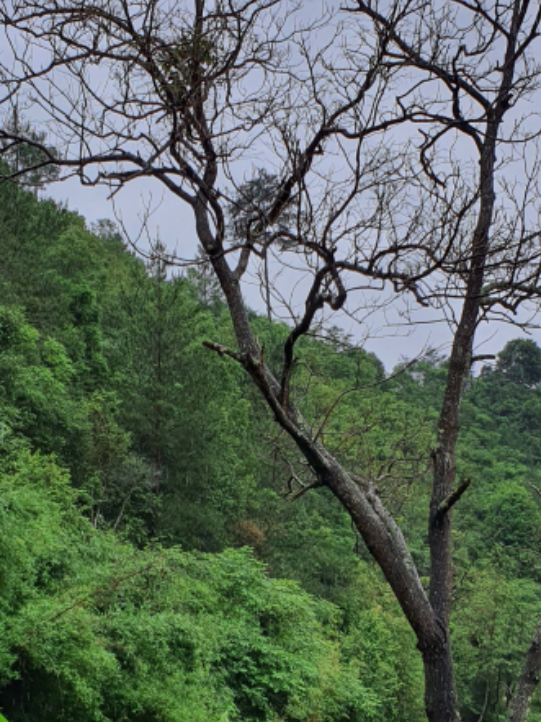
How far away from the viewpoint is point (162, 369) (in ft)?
78.0

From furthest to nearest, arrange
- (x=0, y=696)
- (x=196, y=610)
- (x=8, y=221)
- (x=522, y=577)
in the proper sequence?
(x=522, y=577) → (x=8, y=221) → (x=196, y=610) → (x=0, y=696)

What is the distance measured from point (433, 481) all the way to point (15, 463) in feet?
33.4

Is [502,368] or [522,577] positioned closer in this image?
[502,368]

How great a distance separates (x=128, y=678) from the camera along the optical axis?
979 cm

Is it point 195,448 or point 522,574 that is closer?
point 195,448

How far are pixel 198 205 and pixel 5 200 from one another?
21114 mm

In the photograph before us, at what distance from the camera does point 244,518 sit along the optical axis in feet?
78.3

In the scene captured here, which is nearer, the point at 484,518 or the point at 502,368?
the point at 502,368

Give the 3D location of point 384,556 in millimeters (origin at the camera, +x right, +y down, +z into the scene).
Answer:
(789, 1374, 5762)

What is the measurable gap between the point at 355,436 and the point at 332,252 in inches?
66.1

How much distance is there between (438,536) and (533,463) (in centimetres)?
3708

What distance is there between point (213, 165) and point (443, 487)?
2934mm

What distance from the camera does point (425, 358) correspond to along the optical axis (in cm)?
655

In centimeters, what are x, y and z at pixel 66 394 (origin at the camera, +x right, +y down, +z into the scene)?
(-486, 83, 1937)

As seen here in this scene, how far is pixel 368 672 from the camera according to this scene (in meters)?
20.2

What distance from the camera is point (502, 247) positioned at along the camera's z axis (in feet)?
21.3

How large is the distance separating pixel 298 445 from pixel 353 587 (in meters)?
21.1

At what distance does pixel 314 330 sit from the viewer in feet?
20.3

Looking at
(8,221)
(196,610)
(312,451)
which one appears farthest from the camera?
(8,221)

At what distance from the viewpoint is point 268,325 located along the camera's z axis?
9.10m

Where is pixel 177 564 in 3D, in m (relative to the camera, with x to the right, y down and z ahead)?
(-1.61, 3.52, 13.91)

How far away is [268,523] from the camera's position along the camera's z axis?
961 inches
